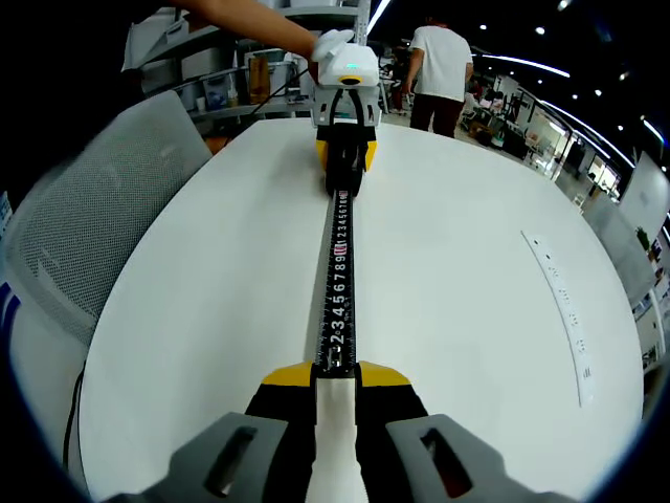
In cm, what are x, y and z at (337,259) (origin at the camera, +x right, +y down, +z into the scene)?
(-0.2, -0.1, 18.2)

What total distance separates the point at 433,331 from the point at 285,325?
12.4 cm

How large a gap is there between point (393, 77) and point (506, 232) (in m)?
4.46

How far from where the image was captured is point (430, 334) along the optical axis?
0.549 feet

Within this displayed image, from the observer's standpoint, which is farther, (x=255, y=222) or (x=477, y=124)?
(x=477, y=124)

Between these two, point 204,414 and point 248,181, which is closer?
point 204,414

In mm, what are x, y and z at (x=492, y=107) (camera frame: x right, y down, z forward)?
(3181, -3183, 2925)

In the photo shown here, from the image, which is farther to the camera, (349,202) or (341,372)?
(349,202)

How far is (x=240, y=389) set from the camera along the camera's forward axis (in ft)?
0.42

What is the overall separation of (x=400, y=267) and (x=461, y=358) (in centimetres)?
10.5

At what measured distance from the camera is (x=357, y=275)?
20.3 cm

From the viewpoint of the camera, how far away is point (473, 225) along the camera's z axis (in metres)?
0.27

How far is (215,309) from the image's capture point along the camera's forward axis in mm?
168

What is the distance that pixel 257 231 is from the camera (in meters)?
0.23

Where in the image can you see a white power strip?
(572,319)

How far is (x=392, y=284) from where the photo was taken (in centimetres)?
19.8

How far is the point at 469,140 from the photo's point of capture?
9.942ft

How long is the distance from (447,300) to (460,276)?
38 millimetres
